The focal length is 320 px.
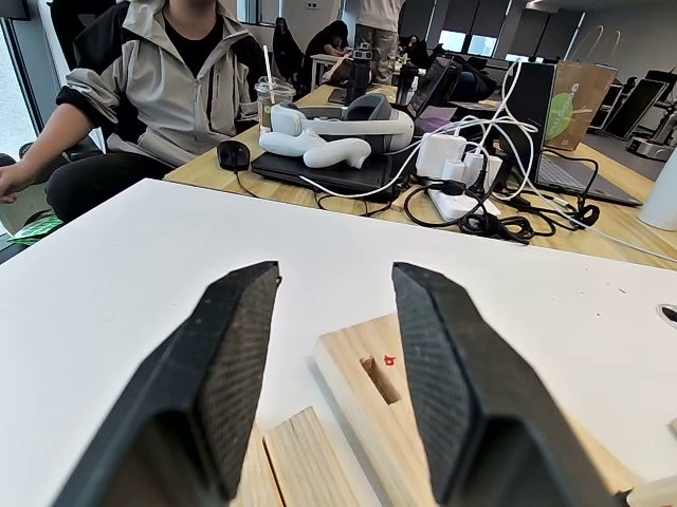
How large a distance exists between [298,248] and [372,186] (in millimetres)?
220

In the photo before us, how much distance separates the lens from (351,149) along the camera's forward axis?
1.895 ft

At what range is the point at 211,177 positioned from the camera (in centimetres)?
54.8

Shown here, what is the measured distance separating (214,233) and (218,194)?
11.3 cm

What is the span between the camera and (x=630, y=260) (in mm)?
498

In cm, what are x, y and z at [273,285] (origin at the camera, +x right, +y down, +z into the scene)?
(-1.9, 0.7, 9.4)

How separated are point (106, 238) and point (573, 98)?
1374 millimetres

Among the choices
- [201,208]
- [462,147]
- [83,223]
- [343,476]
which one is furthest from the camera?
[462,147]

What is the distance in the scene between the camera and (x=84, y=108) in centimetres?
84.2

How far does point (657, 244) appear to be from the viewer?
0.56 meters

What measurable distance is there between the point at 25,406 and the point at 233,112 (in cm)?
97.5

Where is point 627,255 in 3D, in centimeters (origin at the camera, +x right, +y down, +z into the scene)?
(46.9, -1.0, 51.6)

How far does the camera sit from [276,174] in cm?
56.5

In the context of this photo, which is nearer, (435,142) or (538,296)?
(538,296)

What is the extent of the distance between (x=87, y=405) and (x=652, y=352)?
0.49 meters

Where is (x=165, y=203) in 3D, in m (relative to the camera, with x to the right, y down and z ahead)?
(-0.235, -0.080, 0.443)

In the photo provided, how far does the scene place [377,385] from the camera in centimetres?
22.8

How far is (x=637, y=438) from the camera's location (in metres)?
0.23

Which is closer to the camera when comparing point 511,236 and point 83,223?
point 83,223

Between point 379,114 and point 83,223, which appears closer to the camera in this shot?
point 83,223

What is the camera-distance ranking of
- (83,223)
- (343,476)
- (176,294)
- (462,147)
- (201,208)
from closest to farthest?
(343,476) < (176,294) < (83,223) < (201,208) < (462,147)

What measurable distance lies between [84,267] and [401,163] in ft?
1.82

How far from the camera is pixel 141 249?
13.89 inches
